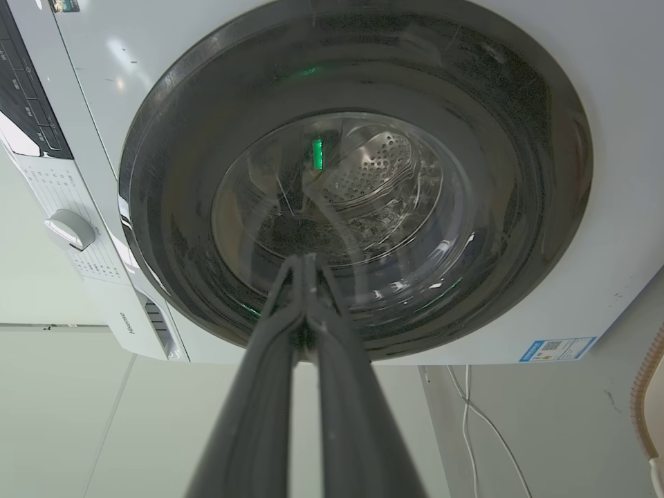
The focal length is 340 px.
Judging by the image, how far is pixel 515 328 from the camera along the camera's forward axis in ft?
1.856

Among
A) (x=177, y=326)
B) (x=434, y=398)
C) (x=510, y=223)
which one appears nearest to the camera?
(x=510, y=223)

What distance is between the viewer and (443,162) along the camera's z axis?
0.356 meters

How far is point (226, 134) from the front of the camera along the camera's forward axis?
296 millimetres

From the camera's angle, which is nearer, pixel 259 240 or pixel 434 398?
pixel 259 240

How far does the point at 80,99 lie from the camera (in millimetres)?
315

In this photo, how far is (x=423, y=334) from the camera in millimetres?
505

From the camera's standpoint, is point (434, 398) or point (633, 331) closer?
point (633, 331)

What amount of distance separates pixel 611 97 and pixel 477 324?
0.970 ft

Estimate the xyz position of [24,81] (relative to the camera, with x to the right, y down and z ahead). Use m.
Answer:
(-0.310, -0.170, 0.307)

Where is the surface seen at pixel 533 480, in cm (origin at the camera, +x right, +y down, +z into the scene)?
(46.7, 53.7, 81.5)

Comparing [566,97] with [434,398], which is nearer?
[566,97]

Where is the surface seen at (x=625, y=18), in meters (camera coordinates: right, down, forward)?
(0.248, -0.195, 0.293)

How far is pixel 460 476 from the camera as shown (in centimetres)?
118.3

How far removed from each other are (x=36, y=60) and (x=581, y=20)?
493mm

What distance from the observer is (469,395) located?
3.696 feet

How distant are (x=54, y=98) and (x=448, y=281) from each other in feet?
1.631

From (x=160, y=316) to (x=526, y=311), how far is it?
0.562 metres

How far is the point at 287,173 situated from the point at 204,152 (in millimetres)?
112

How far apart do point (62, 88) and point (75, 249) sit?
211mm

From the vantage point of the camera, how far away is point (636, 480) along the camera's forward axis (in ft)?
1.817

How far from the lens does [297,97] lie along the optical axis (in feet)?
0.924

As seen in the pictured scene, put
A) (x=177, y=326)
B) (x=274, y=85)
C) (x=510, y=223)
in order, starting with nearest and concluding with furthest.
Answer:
(x=274, y=85)
(x=510, y=223)
(x=177, y=326)
